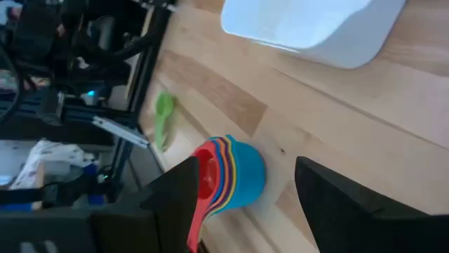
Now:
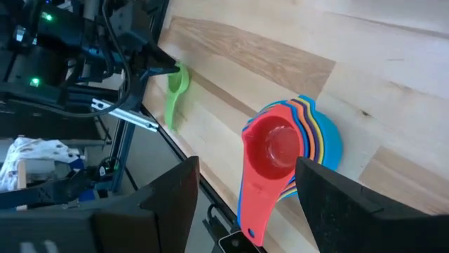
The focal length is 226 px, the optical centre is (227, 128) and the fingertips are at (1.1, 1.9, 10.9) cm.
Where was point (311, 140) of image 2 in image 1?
[228, 170]
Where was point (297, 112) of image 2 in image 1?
[220, 148]
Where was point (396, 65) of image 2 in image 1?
[303, 115]
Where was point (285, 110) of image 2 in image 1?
[212, 146]
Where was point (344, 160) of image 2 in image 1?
[267, 187]
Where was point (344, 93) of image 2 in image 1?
[270, 132]
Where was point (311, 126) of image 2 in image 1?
[229, 160]
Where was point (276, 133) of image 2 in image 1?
[212, 162]
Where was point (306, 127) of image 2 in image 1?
[225, 161]
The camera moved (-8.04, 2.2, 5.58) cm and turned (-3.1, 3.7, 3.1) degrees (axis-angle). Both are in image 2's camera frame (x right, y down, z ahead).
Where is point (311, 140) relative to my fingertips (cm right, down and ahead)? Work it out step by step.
In image 1: (228, 170)
Lens distortion: small
With the camera's turn undone = (228, 170) rotated by (3.1, -3.7, -3.1) degrees = (215, 158)
Shift in x = 215 - 311 = -96 px
Pixels from centre = 215 - 227 = -12 px
Depth = (focal length * move right - pixels from centre * move ahead) / shift = (226 * (-8.04) - (-12) * 5.58) / (-96) = (-1817.04 - (-66.96)) / (-96) = -1750.08 / (-96) = 18.2 cm
Right of the camera = (x - centre x) * depth / focal length = (311 - 227) * 18.2 / 226 = 6.8 cm
Down from the camera = (y - centre y) * depth / focal length = (140 - 128) * 18.2 / 226 = 1.0 cm
From the fingertips = (right, down, depth) - fingertips = (6.8, 1.0, 18.2) - (1.1, 1.9, 10.9) = (5.7, -0.9, 7.3) cm
If I closed now, would that point be between the fingertips? no
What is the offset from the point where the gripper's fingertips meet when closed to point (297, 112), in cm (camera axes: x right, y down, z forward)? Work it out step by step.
In image 1: (220, 148)
Lens distortion: small
With the camera's turn undone = (220, 148) rotated by (3.1, -3.7, -3.1) degrees = (206, 137)
Shift in x = 206 - 297 = -91 px
Pixels from centre = 206 - 227 = -21 px
Depth = (focal length * move right - pixels from centre * move ahead) / shift = (226 * (-8.04) - (-21) * 5.58) / (-91) = (-1817.04 - (-117.18)) / (-91) = -1699.86 / (-91) = 18.7 cm
Right of the camera = (x - centre x) * depth / focal length = (297 - 227) * 18.7 / 226 = 5.8 cm
Down from the camera = (y - centre y) * depth / focal length = (112 - 128) * 18.7 / 226 = -1.3 cm
From the fingertips = (right, down, depth) - fingertips = (5.8, -1.3, 18.7) - (1.1, 1.9, 10.9) = (4.7, -3.2, 7.8) cm
If I closed now, would that point be between the fingertips? no
